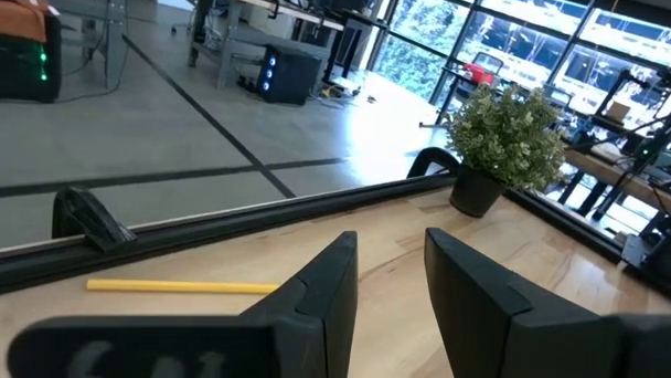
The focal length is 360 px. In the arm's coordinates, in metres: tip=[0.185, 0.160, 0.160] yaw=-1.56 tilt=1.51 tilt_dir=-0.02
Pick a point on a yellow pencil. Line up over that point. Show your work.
Yellow pencil: at (96, 284)
Where the gripper would land: below the image
Offset right in the image: about -0.146 m
Offset up in the image: about 0.108 m
Image right, in the arm's axes = (cos(yaw), sin(yaw)) = (cos(-1.56), sin(-1.56)) = (0.011, -1.000)
Image up, in the arm's axes = (-sin(yaw), cos(yaw)) = (1.000, 0.011)
Move = offset right * image right + offset up * image up = -0.146 * (0.011, -1.000) + 0.108 * (1.000, 0.011) = (0.106, 0.147) m
New position = tip + move = (0.185, 0.160) + (0.106, 0.147) = (0.291, 0.307) m
Distance to move = sqrt(0.106^2 + 0.147^2) = 0.181 m
Lined up to begin with (within 0.02 m)? 0.181 >= 0.02, so no
